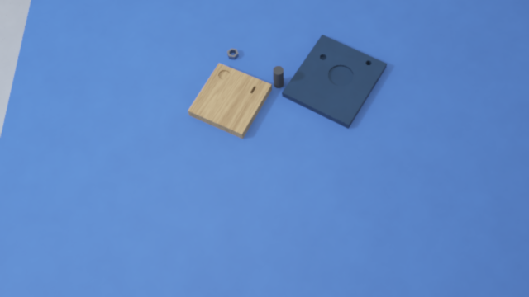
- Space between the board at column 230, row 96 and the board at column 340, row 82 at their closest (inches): 0.9
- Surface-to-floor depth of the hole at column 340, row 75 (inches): 0.2
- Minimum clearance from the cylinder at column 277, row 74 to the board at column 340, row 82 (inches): 0.4
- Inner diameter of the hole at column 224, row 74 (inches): 0.9
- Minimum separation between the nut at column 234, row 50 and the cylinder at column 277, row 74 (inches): 3.5
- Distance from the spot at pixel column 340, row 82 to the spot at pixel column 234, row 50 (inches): 8.4
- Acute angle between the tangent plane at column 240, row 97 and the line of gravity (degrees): 90
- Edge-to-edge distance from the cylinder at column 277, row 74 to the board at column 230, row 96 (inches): 0.3
